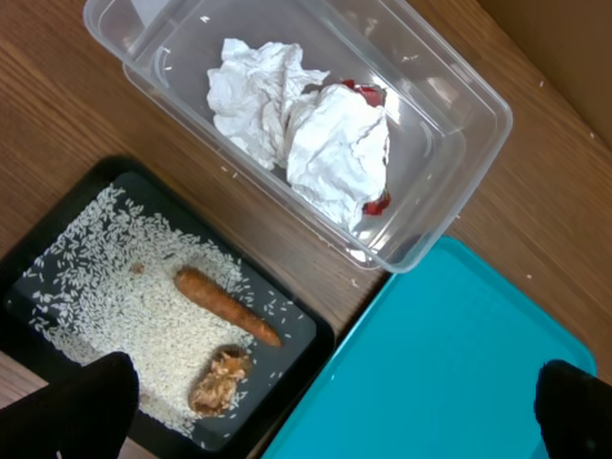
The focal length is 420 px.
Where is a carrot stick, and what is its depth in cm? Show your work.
Pixel: (198, 286)
Endpoints: (176, 273), (281, 342)
Size in the image = sqrt((281 - 176)**2 + (342 - 273)**2) = 126 px
True size ~ 12.1 cm
Depth = focal length * true size / size in the image = 420 * 12.1 / 126 = 40.3 cm
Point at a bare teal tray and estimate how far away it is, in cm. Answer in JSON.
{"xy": [421, 393], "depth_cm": 46.8}
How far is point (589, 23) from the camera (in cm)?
41.3
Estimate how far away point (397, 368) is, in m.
0.459
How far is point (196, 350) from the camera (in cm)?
40.3
